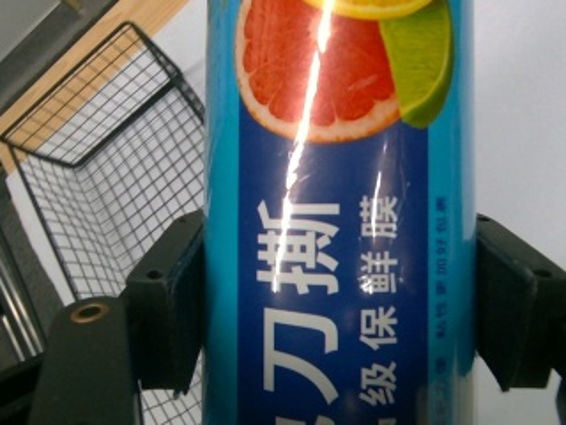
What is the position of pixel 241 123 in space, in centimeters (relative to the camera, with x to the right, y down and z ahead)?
(-0.8, -1.6, 7.0)

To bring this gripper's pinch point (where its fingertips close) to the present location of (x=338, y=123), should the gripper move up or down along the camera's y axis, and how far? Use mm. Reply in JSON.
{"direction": "up", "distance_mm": 23}

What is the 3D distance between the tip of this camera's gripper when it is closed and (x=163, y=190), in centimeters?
26.6

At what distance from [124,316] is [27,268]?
1.302 meters

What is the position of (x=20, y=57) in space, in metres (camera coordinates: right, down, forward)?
(-0.959, -0.566, 1.410)

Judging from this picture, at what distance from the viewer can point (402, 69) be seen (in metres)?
0.065

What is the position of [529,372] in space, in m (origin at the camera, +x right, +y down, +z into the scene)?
(0.046, 0.030, 0.070)

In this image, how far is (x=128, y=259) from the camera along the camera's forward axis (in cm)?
34.6

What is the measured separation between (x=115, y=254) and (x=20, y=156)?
0.397 feet

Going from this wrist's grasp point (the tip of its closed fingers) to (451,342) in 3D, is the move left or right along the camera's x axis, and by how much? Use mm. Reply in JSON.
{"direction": "right", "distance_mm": 18}

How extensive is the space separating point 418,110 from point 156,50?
32.3 centimetres

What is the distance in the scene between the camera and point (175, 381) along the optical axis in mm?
72

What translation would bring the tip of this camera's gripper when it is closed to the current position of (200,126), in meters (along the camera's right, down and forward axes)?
(-0.086, -0.085, 0.235)

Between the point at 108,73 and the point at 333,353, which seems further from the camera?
the point at 108,73

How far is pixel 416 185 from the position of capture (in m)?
0.065

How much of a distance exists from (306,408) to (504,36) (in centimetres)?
32.0

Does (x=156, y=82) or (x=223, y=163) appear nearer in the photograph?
(x=223, y=163)

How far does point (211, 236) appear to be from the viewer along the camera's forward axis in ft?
0.246

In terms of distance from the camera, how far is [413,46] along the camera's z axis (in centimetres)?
6.5

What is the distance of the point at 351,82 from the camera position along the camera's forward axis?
0.212 feet

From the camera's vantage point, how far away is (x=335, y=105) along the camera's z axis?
0.065 m

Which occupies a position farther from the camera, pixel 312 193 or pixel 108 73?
pixel 108 73

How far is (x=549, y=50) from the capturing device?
0.273 m

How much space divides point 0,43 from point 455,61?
1.717 meters
